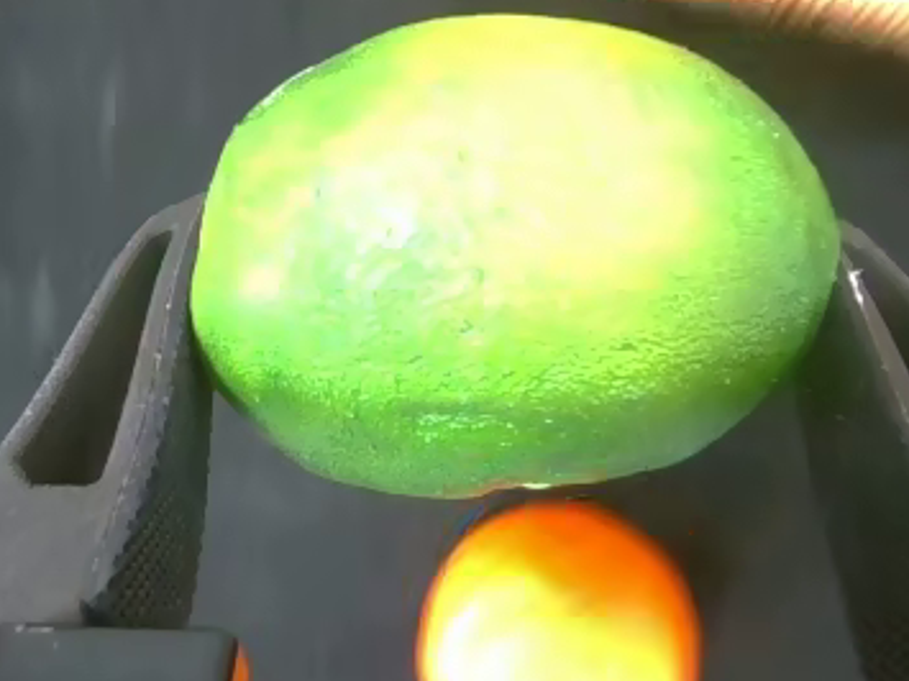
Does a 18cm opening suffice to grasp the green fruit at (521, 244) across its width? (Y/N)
Y

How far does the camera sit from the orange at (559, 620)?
Depth: 21.5cm.

